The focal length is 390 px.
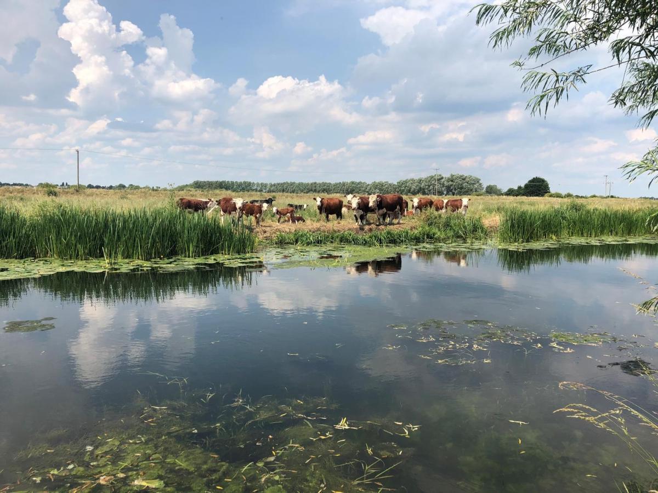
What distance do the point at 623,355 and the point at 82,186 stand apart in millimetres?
72840

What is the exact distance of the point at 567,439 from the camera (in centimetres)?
308

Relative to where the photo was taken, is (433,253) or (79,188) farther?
(79,188)

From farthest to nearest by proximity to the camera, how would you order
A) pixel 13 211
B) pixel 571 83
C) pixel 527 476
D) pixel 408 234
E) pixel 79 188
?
pixel 79 188, pixel 408 234, pixel 13 211, pixel 571 83, pixel 527 476

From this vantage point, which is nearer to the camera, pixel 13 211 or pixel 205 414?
pixel 205 414

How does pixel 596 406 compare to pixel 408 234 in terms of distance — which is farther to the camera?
pixel 408 234

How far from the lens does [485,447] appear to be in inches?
117

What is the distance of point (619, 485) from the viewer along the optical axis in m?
2.60

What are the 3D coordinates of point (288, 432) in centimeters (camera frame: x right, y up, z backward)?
(-32, -147, -312)

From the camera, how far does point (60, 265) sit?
10.2 metres

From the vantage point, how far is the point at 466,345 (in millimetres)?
5016

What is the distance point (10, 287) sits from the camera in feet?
26.7

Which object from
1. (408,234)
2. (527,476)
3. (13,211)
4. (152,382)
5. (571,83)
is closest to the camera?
(527,476)

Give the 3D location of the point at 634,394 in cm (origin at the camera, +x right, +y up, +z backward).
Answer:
(294, -143, -378)

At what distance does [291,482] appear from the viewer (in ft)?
8.48

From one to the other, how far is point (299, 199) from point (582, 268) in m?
34.4

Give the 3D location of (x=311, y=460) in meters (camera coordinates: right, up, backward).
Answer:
(-0.12, -1.53, -2.79)

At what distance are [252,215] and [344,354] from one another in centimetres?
1492

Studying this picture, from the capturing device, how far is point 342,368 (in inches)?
169

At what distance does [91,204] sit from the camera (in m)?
16.3

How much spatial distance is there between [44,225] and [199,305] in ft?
24.8

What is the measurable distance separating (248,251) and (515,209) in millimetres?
12036

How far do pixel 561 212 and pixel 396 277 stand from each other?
14.4 metres
